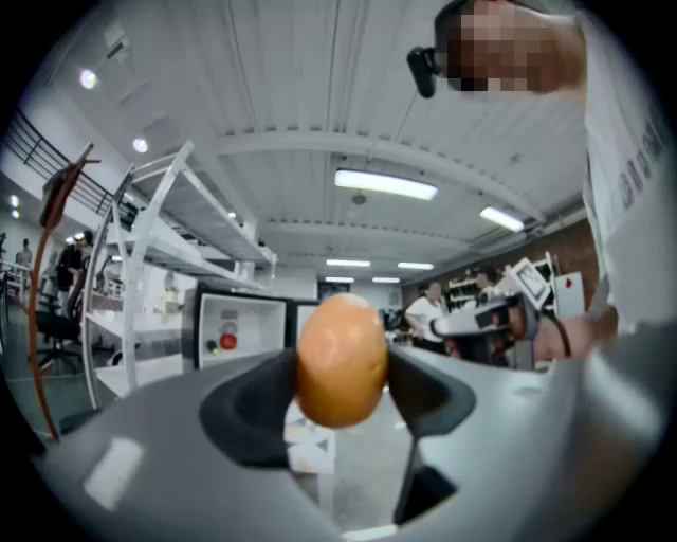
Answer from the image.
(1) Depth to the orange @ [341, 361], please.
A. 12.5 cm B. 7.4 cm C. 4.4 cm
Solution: B
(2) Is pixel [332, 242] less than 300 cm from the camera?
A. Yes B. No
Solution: B
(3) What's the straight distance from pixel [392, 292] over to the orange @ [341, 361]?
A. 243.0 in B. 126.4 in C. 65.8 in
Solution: A
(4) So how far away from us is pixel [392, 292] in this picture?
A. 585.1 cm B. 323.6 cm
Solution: A
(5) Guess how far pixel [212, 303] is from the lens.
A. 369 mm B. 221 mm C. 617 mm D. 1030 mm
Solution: C
